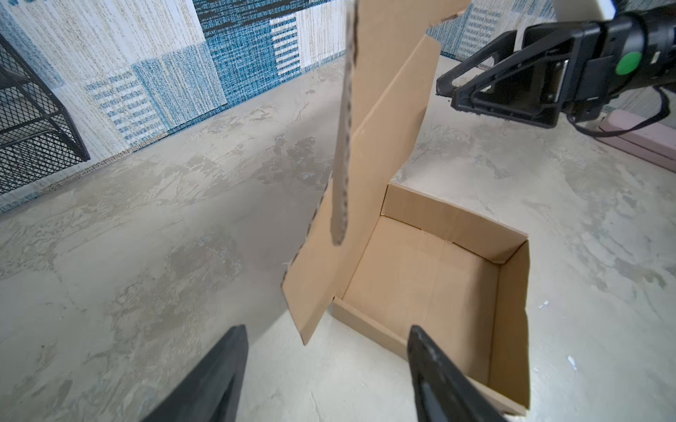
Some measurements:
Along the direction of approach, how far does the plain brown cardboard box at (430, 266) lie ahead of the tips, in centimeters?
15.5 centimeters.
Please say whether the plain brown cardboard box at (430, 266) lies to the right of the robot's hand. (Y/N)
Y.
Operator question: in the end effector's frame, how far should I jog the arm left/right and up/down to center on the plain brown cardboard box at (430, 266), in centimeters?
12.2 centimeters right; 9.8 centimeters down.
